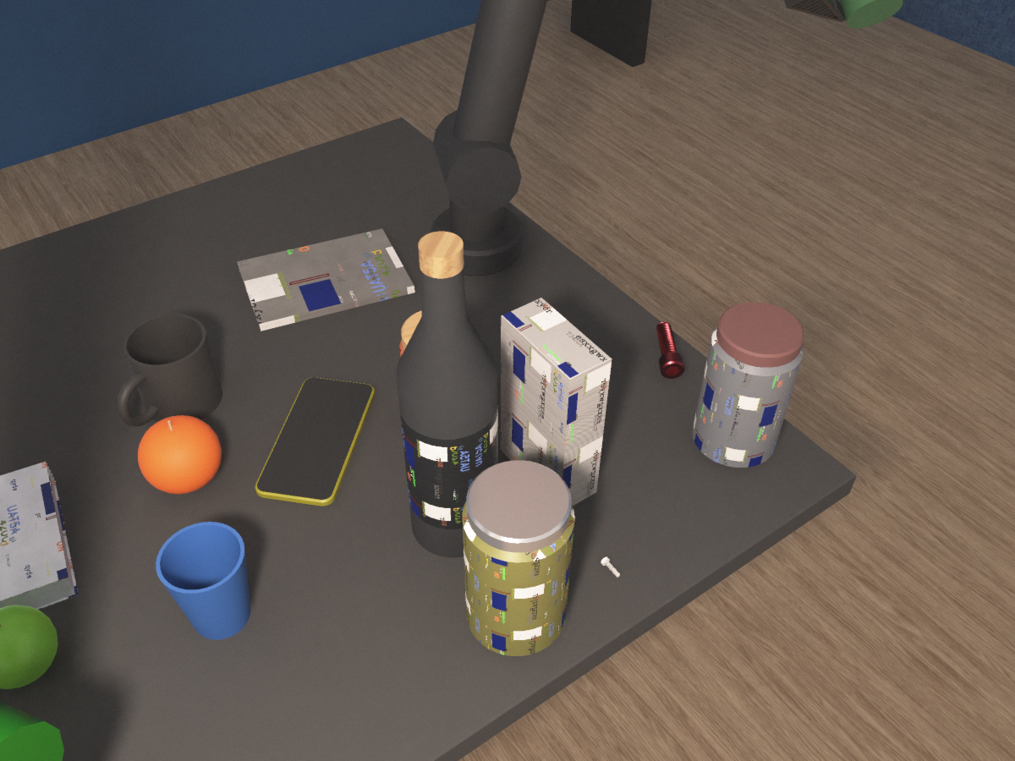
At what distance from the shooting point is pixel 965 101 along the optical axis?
3.286 metres

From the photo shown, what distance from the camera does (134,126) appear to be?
10.195 feet

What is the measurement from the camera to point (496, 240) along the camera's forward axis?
3.566ft

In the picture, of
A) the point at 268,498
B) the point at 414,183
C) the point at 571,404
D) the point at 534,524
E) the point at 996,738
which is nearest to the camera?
the point at 534,524

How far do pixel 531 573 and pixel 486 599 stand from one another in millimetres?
52

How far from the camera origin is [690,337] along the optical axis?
7.836ft

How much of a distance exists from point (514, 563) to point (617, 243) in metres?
2.105

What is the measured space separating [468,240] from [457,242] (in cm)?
45.7

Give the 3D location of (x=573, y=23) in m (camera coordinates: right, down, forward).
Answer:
(0.252, -1.358, 3.615)

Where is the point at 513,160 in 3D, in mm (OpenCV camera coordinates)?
(7, -233, 1006)

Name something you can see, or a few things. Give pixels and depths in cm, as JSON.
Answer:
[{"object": "jar", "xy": [748, 384], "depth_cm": 81.0}, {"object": "book", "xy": [323, 278], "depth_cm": 107.5}]

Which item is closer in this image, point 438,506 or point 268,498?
point 438,506

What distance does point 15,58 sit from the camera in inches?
109.18

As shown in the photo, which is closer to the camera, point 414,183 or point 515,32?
point 515,32

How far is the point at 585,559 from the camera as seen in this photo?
81.5cm

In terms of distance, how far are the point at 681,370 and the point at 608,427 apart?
10.4 centimetres

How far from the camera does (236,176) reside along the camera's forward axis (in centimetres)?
124.4

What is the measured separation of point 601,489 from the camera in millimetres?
870
